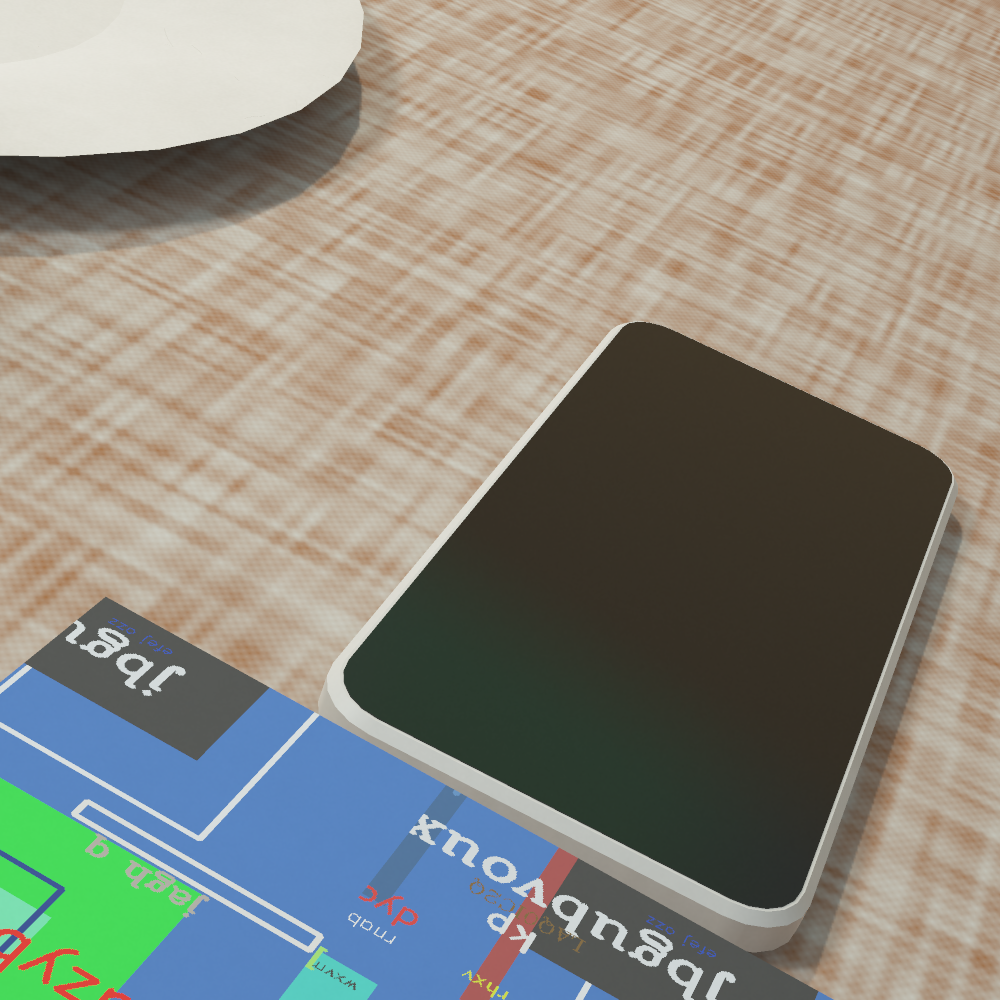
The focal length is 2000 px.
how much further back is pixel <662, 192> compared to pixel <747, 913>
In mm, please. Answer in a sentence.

Depth difference is 214 mm.

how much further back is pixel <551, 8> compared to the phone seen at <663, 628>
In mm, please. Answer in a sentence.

Depth difference is 250 mm.

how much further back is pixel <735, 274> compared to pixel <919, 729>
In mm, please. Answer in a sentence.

Depth difference is 126 mm.

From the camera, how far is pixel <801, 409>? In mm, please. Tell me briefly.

Roughly 396 mm from the viewpoint.

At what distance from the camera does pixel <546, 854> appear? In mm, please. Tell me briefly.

Approximately 231 mm.

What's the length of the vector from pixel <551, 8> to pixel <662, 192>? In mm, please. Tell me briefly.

Best guess: 109 mm.

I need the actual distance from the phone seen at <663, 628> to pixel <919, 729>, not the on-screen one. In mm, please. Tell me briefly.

Straight line: 49 mm.

